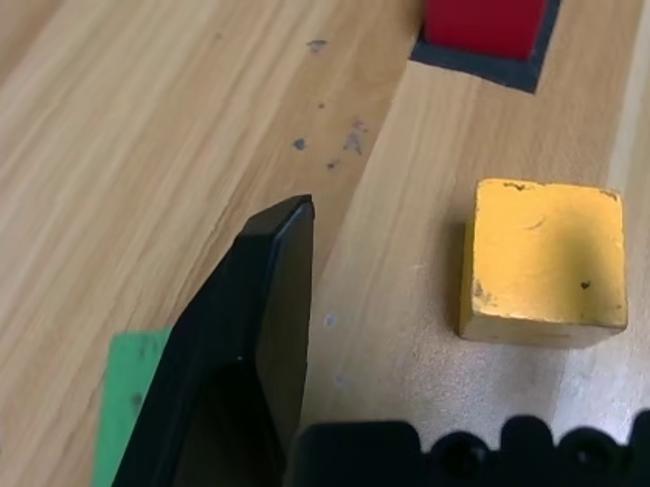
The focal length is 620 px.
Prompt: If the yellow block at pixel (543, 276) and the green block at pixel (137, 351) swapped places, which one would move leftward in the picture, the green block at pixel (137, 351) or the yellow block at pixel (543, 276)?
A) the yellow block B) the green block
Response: A)

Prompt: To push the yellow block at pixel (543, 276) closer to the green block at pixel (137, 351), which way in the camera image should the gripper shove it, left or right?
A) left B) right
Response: A)

